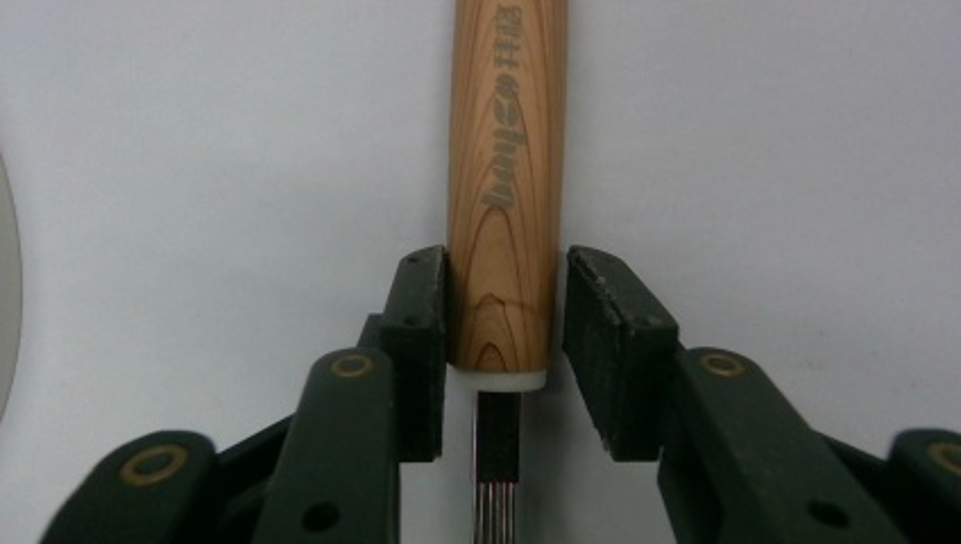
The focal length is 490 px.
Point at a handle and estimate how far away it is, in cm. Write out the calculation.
Position in the image: (511, 30)
Edge pixels: (448, 192), (557, 196)
Span in the image = sqrt((557 - 448)^2 + (196 - 192)^2) = 109 px
Physical span ≈ 1.9 cm
Distance from the camera = focal length * physical span / span in the image = 490 * 1.9 / 109 = 8.5 cm
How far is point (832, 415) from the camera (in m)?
0.11
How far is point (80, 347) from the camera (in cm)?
13.2
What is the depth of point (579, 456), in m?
0.12
